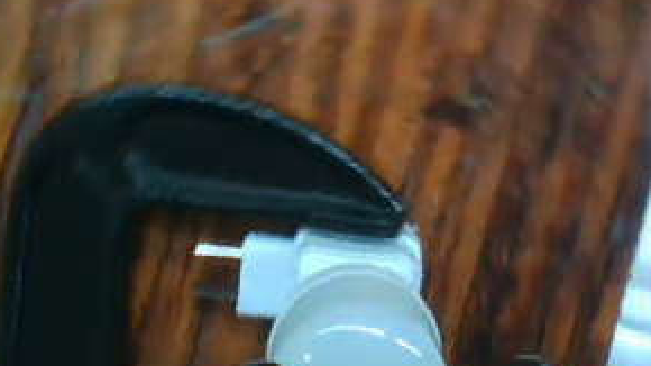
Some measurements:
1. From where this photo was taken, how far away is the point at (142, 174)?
About 14.3 in
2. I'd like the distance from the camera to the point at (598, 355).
About 15.3 in
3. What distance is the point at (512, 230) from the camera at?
About 14.8 in
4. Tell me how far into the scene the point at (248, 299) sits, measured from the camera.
About 14.5 in
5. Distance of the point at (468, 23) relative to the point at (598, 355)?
About 5.4 in
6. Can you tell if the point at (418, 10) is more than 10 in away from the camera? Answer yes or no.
Yes
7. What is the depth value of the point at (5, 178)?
About 14.7 in
